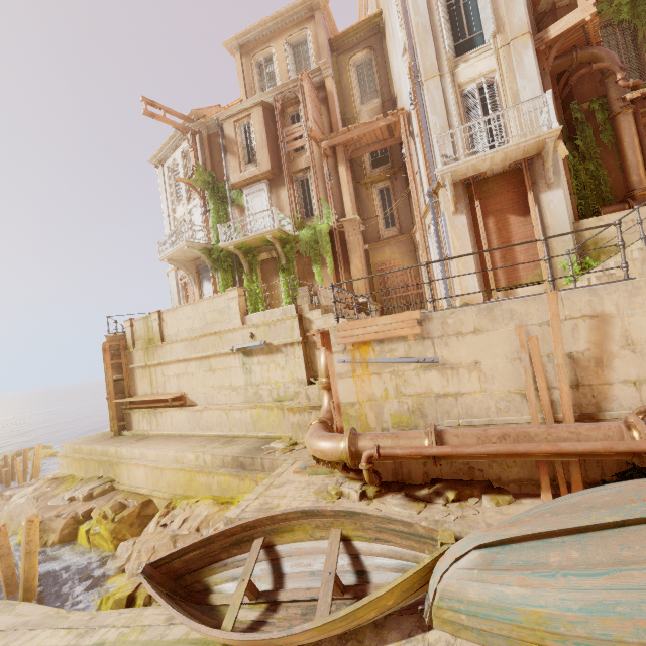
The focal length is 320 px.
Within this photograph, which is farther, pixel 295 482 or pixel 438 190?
pixel 438 190

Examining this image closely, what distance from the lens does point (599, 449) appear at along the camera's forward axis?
14.5 feet

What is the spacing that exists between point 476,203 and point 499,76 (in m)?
4.43

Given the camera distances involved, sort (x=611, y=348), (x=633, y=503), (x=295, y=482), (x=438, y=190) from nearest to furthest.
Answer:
(x=633, y=503)
(x=611, y=348)
(x=295, y=482)
(x=438, y=190)

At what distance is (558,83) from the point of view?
487 inches

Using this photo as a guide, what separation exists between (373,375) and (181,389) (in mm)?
10927

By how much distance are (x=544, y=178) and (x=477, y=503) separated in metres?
9.75

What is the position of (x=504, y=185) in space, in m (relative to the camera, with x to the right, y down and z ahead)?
(6.10, -4.64, 10.87)

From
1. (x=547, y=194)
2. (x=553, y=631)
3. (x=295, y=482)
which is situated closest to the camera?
(x=553, y=631)

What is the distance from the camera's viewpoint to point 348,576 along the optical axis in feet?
16.6

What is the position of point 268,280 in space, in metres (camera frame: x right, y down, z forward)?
(-3.10, -2.46, 18.53)

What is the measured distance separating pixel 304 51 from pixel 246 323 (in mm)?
16494

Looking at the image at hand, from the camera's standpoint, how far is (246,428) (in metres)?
12.1

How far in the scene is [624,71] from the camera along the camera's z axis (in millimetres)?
10844

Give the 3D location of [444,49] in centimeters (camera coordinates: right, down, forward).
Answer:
(434, -974, 1152)

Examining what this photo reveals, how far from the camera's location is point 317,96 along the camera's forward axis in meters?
17.4

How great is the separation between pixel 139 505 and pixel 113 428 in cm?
746

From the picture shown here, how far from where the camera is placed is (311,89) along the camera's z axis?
53.8 feet

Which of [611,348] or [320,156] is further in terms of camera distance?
[320,156]

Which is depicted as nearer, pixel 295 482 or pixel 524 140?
pixel 295 482

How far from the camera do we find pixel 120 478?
43.1 feet

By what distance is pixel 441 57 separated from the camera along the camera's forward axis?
455 inches

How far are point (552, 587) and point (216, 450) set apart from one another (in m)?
9.88
